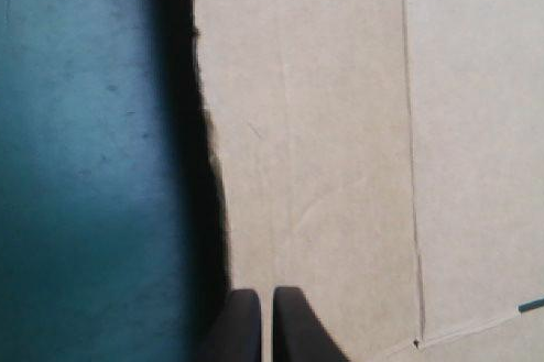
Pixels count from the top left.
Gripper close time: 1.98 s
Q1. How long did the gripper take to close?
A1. The gripper took 1.98 s to close.

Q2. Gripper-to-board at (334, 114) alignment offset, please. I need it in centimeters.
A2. 3 cm to the right; 2 cm up

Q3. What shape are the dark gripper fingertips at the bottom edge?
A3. Tapered, with blunt tips

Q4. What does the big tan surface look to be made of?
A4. It looks like it's made of cardboard.

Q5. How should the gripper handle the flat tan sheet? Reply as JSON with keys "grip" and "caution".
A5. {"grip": "pinch lightly at an exposed edge", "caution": "avoid creasing or tearing it"}

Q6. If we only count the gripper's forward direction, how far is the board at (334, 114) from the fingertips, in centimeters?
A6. 11 cm

